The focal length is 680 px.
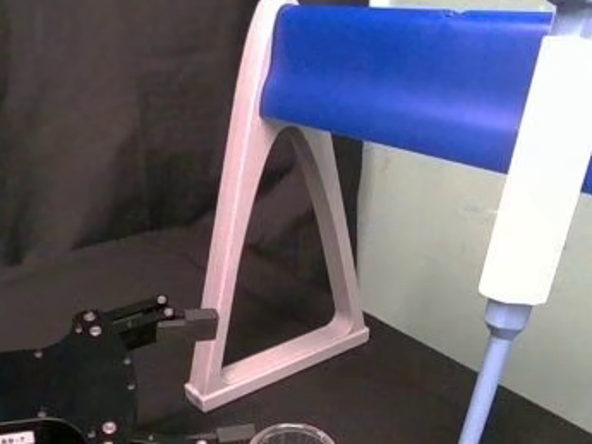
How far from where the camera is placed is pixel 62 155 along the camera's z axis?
728 millimetres

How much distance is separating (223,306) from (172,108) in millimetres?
373

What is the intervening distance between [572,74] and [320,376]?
0.338m

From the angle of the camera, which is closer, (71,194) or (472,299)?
(71,194)

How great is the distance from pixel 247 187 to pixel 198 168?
385 mm

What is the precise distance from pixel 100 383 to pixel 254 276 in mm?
395

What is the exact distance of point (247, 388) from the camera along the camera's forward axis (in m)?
0.507

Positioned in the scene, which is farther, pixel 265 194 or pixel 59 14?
pixel 265 194

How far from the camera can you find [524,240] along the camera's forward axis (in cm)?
27.2

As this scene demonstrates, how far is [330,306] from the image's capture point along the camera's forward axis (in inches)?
25.36

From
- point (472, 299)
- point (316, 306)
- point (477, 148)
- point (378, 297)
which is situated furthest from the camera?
point (378, 297)

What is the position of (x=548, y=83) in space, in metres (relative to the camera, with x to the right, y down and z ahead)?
(0.093, -0.051, 0.263)

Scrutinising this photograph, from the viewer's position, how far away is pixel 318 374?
53.8 cm

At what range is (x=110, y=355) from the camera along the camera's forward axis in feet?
1.072

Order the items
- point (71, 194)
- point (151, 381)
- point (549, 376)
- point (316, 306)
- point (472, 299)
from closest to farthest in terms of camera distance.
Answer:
point (151, 381) < point (316, 306) < point (71, 194) < point (549, 376) < point (472, 299)

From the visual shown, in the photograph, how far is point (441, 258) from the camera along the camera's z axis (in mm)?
970

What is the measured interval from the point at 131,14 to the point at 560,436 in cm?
57.0

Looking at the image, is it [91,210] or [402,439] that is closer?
[402,439]

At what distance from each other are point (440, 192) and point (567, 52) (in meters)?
0.688

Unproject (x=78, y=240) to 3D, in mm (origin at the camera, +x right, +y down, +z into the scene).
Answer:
(-255, 22, 771)

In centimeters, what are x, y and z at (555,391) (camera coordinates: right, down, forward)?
(32.0, 21.3, 85.6)

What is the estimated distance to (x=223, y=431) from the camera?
31.4cm

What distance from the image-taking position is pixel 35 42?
2.208 feet
